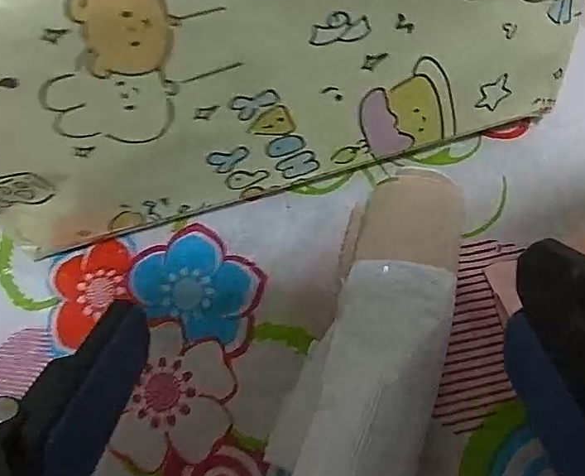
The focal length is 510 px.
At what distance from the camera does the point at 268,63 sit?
0.374 ft

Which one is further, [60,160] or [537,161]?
[537,161]

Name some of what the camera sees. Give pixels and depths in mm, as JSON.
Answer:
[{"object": "rolled-up cloth", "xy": [386, 352], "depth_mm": 121}, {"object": "fabric storage bin", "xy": [237, 54], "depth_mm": 108}]

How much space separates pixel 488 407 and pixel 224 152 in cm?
9.8

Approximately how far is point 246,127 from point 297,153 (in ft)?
0.07

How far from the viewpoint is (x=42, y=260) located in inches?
6.26

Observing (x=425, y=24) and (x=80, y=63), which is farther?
(x=425, y=24)

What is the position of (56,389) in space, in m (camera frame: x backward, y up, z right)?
(-0.078, -0.027, -0.040)

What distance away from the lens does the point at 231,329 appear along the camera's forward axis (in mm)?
142

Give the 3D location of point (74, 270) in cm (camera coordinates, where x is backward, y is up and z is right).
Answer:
(-15.6, -1.2, -7.1)

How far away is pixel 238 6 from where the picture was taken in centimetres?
9.7

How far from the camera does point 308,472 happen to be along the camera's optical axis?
10.3 centimetres

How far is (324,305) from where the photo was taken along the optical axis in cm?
14.4

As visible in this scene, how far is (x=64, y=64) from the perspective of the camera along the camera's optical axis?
94 millimetres

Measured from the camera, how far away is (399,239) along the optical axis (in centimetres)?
13.9

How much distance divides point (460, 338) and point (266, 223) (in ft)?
0.23
